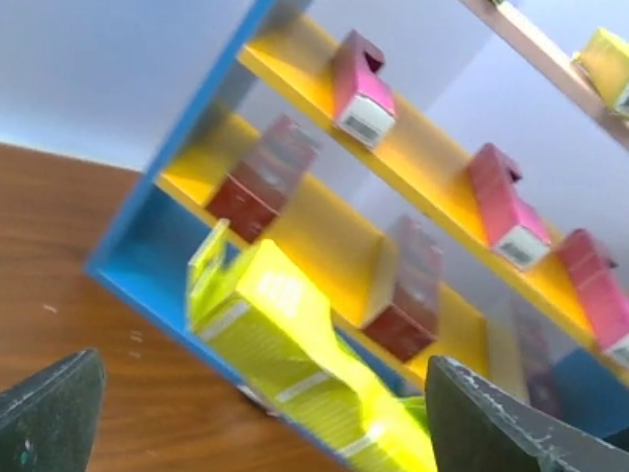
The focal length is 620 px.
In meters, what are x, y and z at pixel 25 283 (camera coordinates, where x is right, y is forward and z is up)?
(-0.256, 0.533, -0.042)

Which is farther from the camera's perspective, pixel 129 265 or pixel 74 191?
pixel 74 191

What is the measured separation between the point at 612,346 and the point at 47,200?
1.783 ft

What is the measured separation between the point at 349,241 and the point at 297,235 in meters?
0.080

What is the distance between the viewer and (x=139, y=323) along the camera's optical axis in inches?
23.01

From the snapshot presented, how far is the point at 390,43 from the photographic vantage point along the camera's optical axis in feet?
2.802

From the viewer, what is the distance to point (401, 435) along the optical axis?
0.219m

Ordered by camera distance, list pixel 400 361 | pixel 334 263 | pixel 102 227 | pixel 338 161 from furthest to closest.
pixel 338 161, pixel 102 227, pixel 334 263, pixel 400 361

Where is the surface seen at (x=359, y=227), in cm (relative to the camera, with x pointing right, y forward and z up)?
(5.0, 69.4, 0.9)

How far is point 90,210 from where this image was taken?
0.653 metres

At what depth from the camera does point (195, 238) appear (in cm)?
71.5

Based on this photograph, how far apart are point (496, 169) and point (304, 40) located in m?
0.210

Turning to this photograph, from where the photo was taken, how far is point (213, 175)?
571 mm

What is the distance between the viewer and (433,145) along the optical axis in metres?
0.596

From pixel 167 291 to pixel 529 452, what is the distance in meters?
0.566

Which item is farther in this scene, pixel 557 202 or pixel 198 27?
pixel 557 202

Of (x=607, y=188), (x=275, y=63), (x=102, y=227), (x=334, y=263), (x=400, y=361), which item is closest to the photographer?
(x=275, y=63)

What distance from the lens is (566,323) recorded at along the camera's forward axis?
501mm

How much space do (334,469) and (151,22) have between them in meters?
0.501

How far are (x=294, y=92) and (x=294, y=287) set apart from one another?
0.272 metres

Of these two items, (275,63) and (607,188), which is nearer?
(275,63)

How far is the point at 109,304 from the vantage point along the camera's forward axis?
0.578 metres

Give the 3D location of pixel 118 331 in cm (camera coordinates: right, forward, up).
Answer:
(-18.3, 56.2, -8.9)
